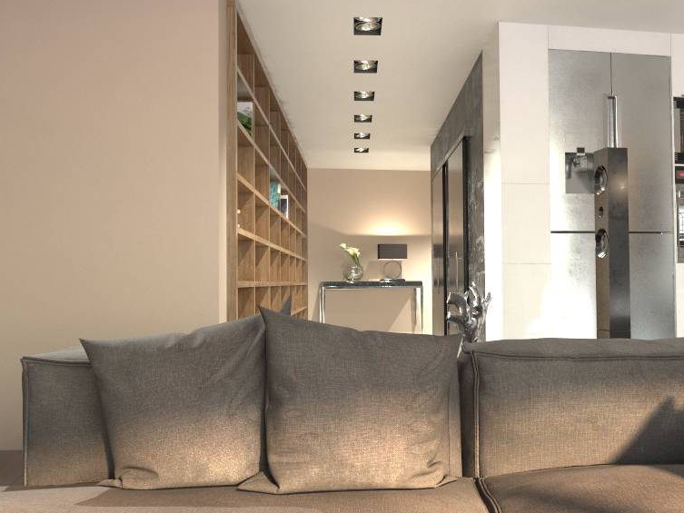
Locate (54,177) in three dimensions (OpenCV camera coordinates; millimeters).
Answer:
(-1493, -413, 4334)

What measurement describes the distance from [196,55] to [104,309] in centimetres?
142

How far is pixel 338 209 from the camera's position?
11589 millimetres

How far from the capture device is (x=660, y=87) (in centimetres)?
517

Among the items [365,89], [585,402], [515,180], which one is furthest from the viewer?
[365,89]

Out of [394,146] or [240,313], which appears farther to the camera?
[394,146]

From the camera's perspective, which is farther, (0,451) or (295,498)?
(0,451)

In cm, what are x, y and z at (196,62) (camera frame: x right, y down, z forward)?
(-77, -103, 433)

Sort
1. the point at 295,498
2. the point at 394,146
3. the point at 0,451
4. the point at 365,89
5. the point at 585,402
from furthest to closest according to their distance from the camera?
the point at 394,146, the point at 365,89, the point at 0,451, the point at 585,402, the point at 295,498

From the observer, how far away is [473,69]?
19.8ft

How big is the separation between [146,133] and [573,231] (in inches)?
105

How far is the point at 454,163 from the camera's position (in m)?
6.97

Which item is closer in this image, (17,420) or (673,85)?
(17,420)

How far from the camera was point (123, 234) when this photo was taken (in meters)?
4.31

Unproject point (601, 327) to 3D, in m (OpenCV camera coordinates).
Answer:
(0.83, 0.23, 2.50)

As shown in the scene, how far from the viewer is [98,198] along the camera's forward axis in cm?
432

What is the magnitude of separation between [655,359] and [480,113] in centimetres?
402

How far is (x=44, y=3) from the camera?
4363 mm

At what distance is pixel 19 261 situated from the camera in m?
4.32

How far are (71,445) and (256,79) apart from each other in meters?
4.72

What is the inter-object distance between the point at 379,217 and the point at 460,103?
4.87 metres

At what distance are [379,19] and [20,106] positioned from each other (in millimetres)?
2170

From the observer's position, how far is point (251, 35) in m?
5.30
